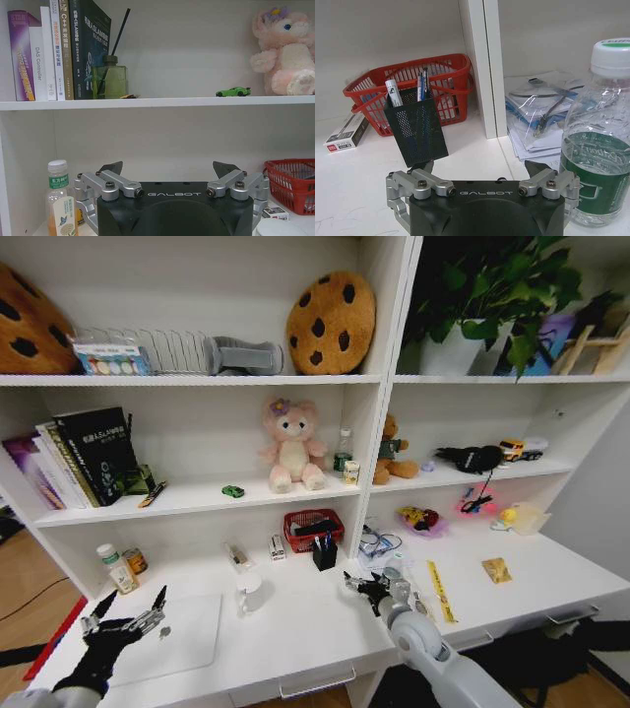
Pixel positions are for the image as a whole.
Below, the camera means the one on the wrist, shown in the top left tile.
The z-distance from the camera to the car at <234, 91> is 0.469 m.
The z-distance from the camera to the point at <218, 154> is 0.692 m.
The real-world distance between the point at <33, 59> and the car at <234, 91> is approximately 0.479 m.
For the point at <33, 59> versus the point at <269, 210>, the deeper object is the point at <269, 210>.
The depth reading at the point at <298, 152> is 0.715 m.
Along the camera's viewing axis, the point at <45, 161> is 0.579 m out.
